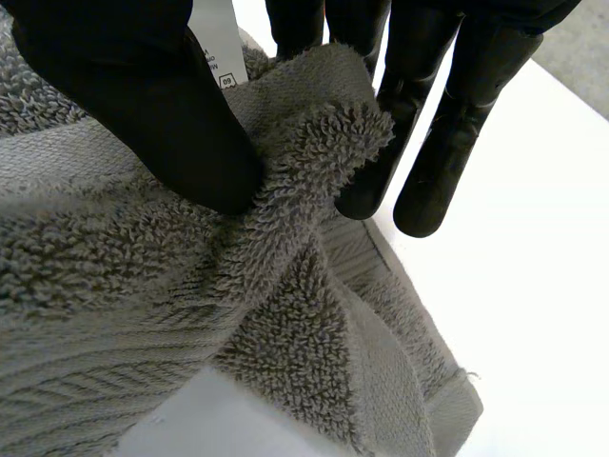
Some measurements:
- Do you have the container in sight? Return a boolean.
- False
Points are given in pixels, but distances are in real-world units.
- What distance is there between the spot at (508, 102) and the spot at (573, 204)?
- About 0.141 m, straight-line.
